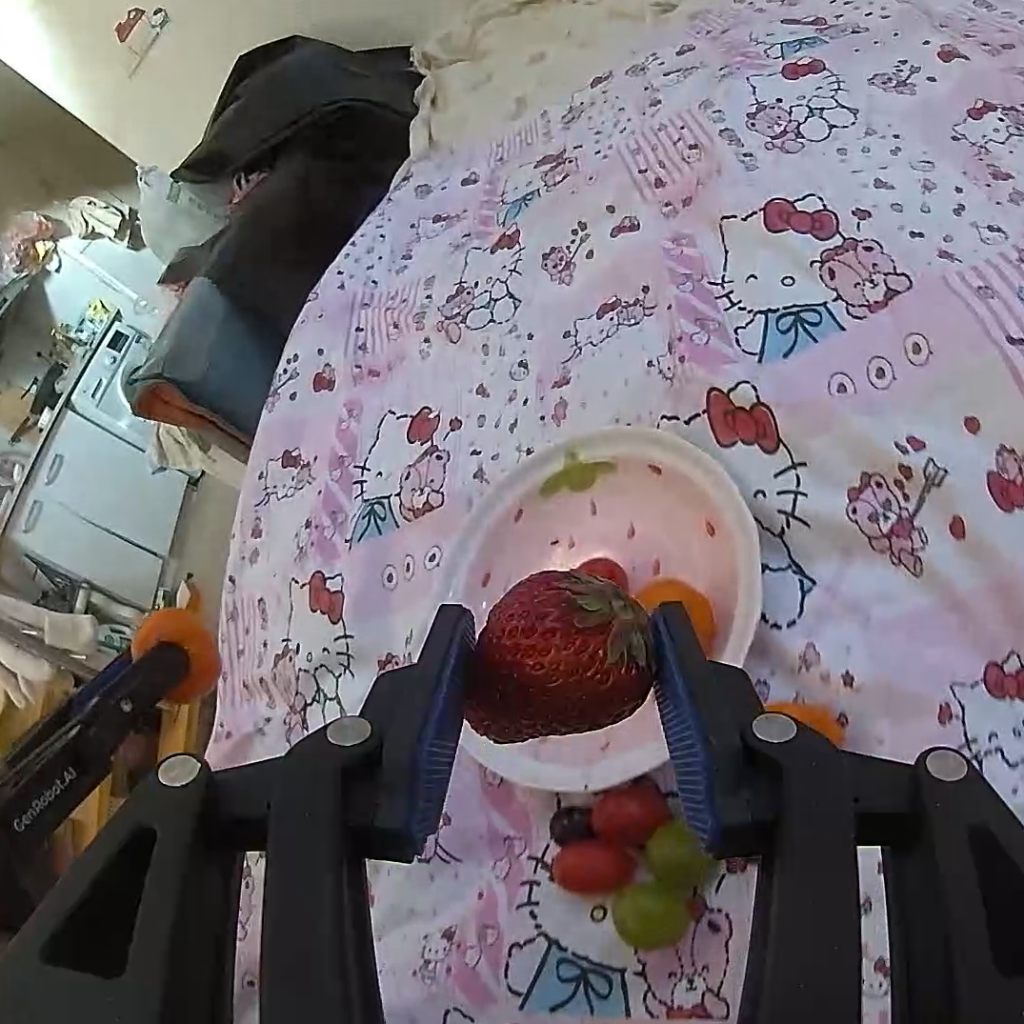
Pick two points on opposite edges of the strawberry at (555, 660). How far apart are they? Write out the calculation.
True size ≈ 3.2 cm
Edge pixels: (548, 570), (562, 734)
Size in the image = √((562 − 548)² + (734 − 570)²) = 165 px
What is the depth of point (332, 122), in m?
0.945
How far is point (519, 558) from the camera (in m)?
0.355
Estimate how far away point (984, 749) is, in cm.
15.5
